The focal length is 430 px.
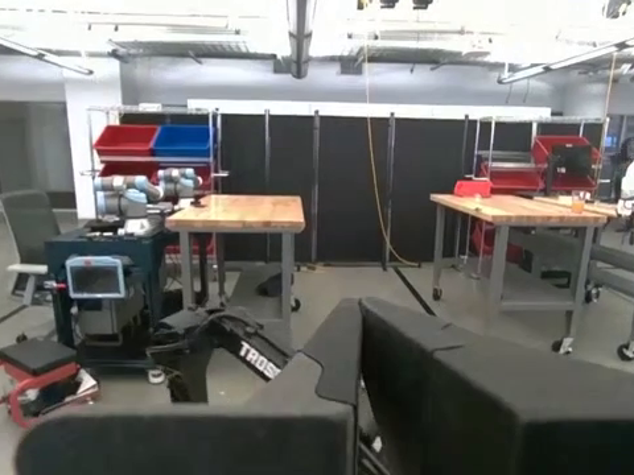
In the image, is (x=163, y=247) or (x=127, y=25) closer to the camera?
(x=163, y=247)

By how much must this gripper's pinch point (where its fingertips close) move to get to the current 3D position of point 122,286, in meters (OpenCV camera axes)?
(-1.077, 0.252, 2.217)

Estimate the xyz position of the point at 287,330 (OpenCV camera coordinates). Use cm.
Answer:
(-18.1, 56.6, 259.8)

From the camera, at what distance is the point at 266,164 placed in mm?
4623

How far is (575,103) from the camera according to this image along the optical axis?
5.455 meters

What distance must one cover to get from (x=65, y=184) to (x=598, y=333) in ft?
20.455

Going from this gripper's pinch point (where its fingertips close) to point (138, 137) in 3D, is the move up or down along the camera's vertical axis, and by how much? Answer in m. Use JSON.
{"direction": "up", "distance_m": 1.003}

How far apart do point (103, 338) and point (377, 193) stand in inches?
122.74

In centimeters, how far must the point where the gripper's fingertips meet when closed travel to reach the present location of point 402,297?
394.9

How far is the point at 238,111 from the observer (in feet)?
14.974

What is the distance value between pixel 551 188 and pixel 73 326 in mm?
3921

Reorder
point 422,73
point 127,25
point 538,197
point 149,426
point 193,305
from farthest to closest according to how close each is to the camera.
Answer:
point 422,73 → point 127,25 → point 538,197 → point 193,305 → point 149,426

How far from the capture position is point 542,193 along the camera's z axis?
3929 mm

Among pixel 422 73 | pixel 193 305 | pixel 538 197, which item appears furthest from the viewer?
pixel 422 73

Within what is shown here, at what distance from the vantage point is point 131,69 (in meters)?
5.633

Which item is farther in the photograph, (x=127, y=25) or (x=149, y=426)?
(x=127, y=25)

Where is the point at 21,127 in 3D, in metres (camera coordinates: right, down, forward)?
(-3.867, -1.445, 5.539)

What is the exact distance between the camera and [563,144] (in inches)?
169.48

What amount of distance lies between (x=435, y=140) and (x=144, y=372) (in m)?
3.671

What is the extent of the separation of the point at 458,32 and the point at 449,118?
875 millimetres

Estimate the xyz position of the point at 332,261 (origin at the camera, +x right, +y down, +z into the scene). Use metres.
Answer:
(0.174, 0.281, 4.929)

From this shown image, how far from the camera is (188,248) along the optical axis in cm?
240.7

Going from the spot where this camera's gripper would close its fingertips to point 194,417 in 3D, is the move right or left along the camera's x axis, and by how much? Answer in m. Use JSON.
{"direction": "left", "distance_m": 0.021}

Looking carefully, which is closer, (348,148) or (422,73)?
(348,148)

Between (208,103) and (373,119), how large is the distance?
1.832 m

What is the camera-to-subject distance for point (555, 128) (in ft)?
15.553

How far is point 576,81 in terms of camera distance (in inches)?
212.34
